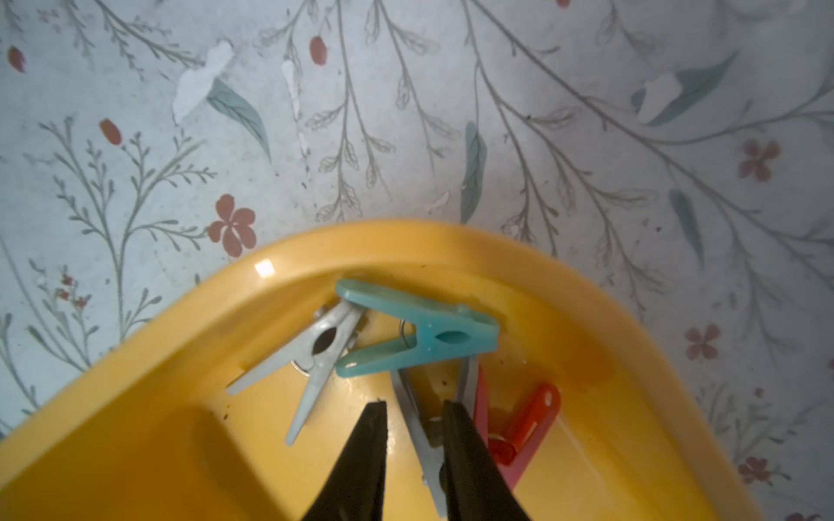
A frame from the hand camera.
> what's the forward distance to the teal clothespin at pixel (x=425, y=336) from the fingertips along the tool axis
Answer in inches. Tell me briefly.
Roughly 0.5 inches ahead of the tips.
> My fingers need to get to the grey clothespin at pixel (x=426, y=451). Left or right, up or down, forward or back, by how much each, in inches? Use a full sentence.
Move the gripper 0.2 inches right, 0.6 inches down and 0.0 inches back.
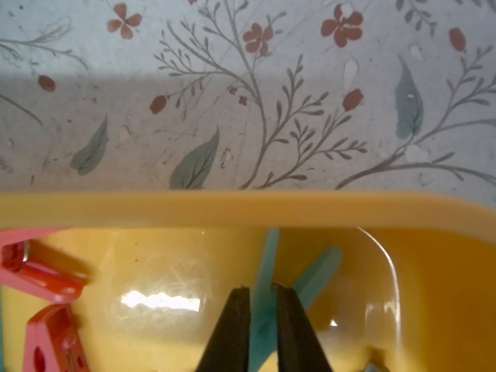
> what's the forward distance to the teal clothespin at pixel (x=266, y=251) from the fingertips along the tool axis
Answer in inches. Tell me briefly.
Roughly 0.8 inches ahead of the tips.
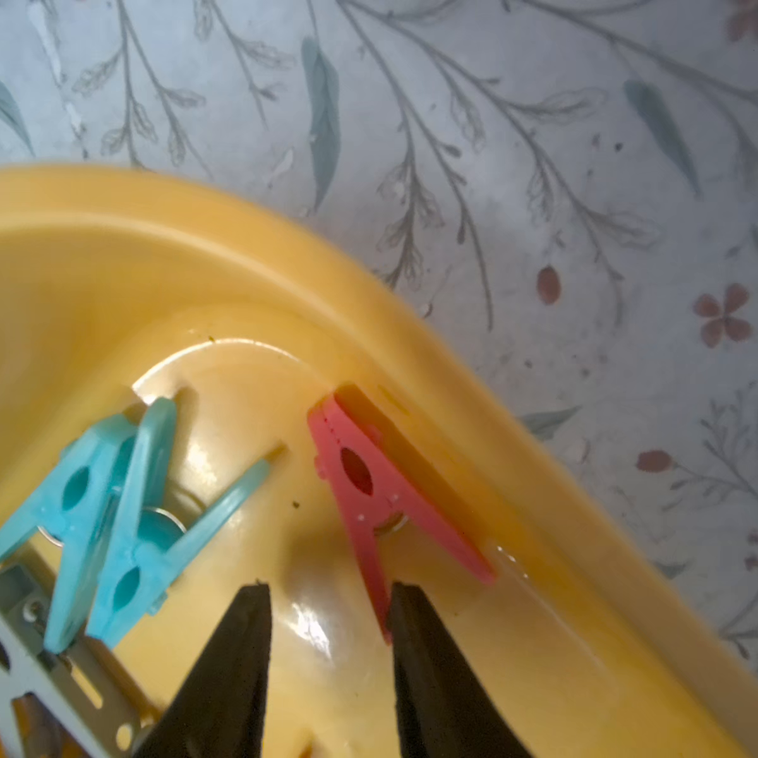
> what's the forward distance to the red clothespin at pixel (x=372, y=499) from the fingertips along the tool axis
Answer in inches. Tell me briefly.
Roughly 0.4 inches ahead of the tips.
